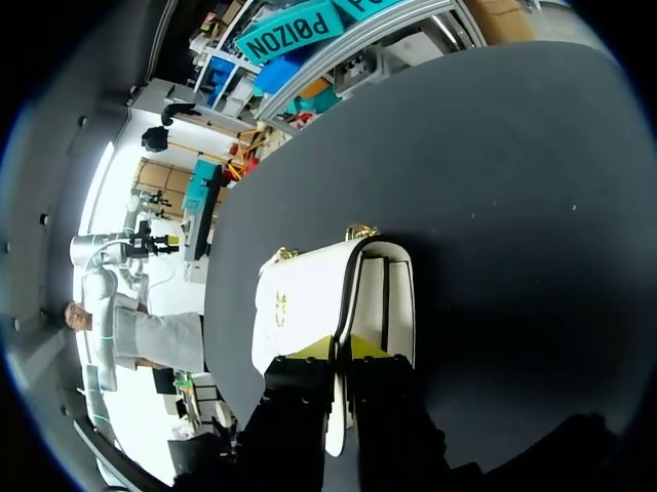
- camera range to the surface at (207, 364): 65 centimetres.
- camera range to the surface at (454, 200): 16 centimetres.
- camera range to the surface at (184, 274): 248 centimetres.
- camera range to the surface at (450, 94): 16 centimetres.
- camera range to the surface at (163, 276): 227 centimetres.
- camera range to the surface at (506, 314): 11 centimetres.
